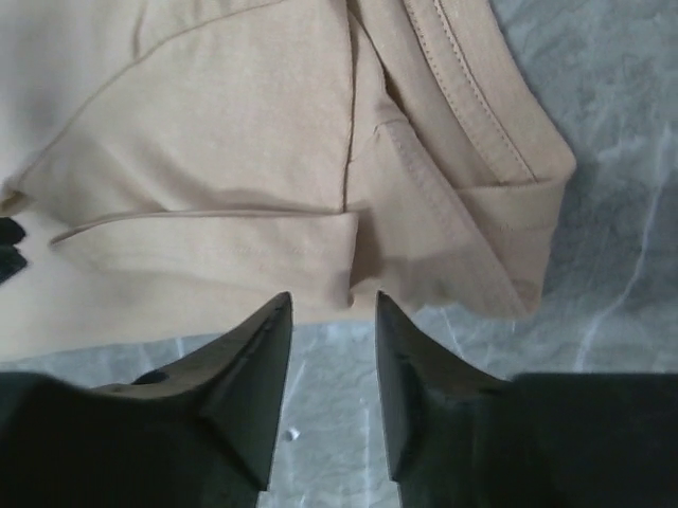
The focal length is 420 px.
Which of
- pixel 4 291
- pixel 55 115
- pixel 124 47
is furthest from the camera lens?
pixel 4 291

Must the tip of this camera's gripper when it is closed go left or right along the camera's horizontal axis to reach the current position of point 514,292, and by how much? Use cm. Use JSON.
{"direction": "right", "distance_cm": 6.6}

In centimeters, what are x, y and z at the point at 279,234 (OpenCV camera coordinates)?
(-3.2, -0.8, 19.5)

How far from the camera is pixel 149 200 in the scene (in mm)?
227

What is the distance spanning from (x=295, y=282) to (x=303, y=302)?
0.01 m

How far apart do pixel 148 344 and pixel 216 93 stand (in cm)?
17.4

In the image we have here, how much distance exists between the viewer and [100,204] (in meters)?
0.24

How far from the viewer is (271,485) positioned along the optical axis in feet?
0.88

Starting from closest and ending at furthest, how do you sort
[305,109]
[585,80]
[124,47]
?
1. [585,80]
2. [305,109]
3. [124,47]

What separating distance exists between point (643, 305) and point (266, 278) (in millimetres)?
157

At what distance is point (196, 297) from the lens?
0.23 meters

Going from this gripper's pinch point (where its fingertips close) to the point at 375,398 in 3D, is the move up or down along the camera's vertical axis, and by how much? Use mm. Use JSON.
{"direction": "down", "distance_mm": 55}

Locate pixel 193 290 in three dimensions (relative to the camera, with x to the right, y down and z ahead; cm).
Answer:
(-8.7, 2.2, 23.4)

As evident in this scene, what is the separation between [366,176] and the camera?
6.59 inches

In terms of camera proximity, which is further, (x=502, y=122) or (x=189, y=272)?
(x=189, y=272)

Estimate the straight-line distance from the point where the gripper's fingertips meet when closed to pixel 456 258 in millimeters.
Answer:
50

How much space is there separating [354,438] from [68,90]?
245 millimetres

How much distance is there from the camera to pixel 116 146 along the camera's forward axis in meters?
0.22

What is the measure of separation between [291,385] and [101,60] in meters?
0.20

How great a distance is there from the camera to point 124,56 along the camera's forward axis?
0.659ft

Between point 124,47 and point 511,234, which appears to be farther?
point 124,47

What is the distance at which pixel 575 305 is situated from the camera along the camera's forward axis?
0.503ft

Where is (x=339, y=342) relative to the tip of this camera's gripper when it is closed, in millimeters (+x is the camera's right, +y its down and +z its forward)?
(1, 26, 57)

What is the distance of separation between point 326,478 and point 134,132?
0.727 feet

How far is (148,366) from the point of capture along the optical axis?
282 mm

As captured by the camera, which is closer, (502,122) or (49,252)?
(502,122)

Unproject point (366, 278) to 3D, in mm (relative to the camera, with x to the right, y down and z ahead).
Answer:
(8, 12, 186)
